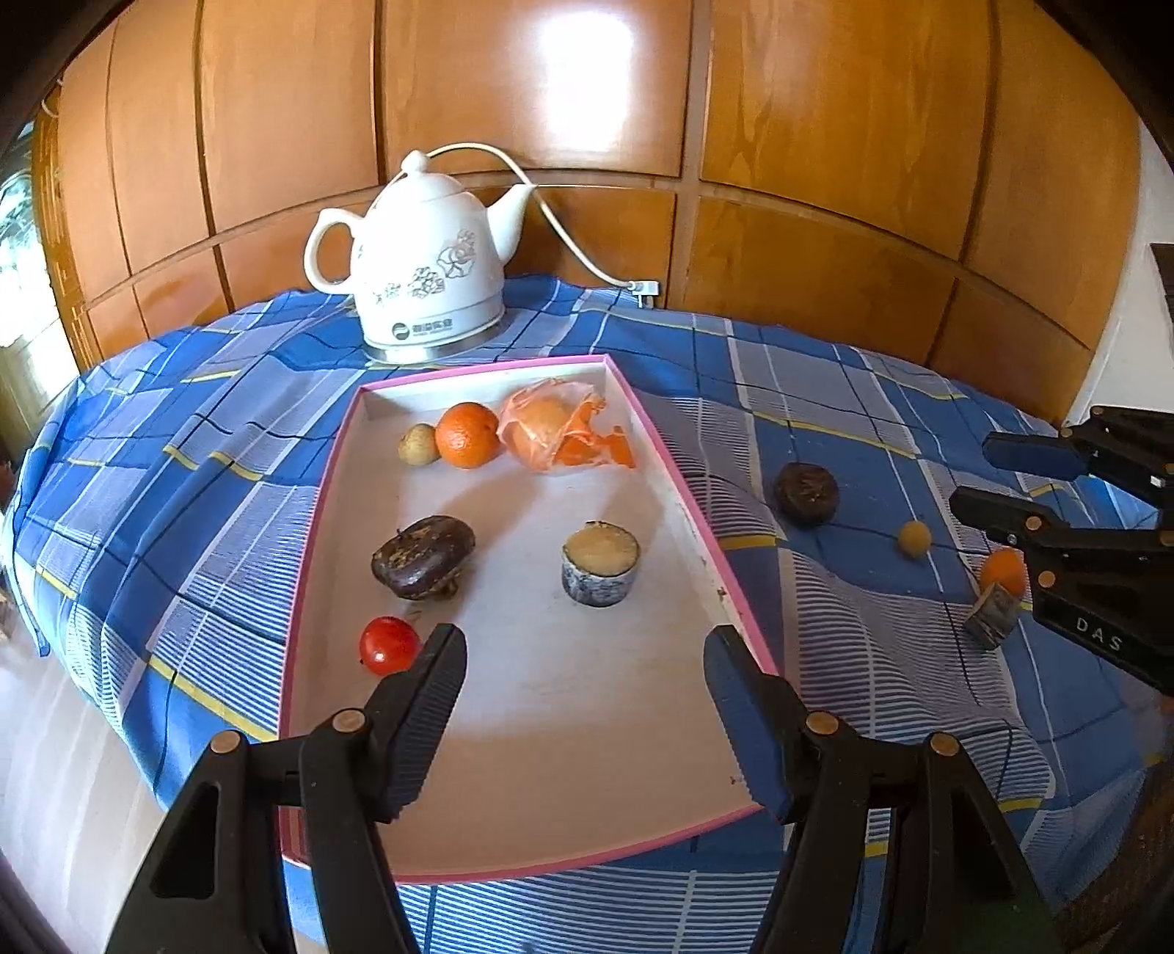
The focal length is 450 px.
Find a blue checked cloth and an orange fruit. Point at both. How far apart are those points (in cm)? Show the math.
Blue checked cloth: at (202, 492), depth ≈ 23.9 cm
Orange fruit: at (467, 428), depth ≈ 24.7 cm
Gap in the image plane ≈ 21.1 cm
Depth gap = 24.7 - 23.9 = 0.8 cm
Total distance = √(gap in the image plane² + depth gap²) = √(21.1² + 0.8²) = 21.1 cm
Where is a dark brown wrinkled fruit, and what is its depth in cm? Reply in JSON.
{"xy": [417, 564], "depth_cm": 18.1}
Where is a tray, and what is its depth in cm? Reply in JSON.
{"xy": [585, 746], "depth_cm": 15.9}
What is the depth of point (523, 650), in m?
0.19
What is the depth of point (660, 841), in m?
0.11
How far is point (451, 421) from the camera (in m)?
0.25
